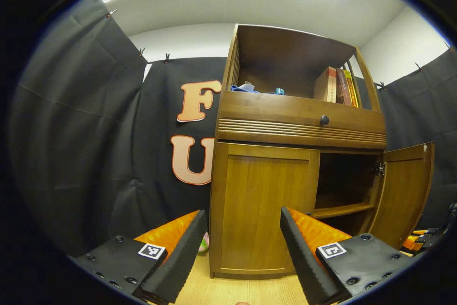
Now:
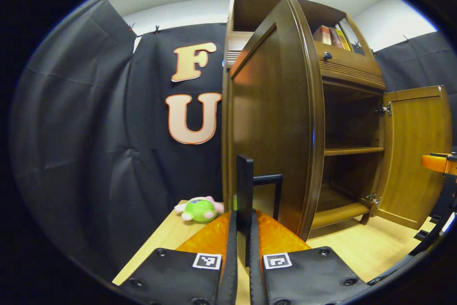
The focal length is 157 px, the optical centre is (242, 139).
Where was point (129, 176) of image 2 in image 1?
[132, 202]
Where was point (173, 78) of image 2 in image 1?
[179, 117]
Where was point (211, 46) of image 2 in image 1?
[217, 85]
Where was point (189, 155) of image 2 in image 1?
[189, 192]
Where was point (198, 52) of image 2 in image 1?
[204, 91]
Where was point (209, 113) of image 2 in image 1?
[209, 157]
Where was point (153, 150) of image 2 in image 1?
[156, 183]
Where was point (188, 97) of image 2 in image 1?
[192, 140]
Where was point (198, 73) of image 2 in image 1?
[202, 115]
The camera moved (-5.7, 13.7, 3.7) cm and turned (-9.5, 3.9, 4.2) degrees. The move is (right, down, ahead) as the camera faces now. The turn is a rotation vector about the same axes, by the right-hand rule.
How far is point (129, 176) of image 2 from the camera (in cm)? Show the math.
Match in image 1: (132, 202)
Lens distortion: too large to triangulate
Depth ≈ 70.4 cm
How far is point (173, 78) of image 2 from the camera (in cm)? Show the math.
Match in image 1: (179, 117)
Lens distortion: too large to triangulate
Depth ≈ 81.2 cm
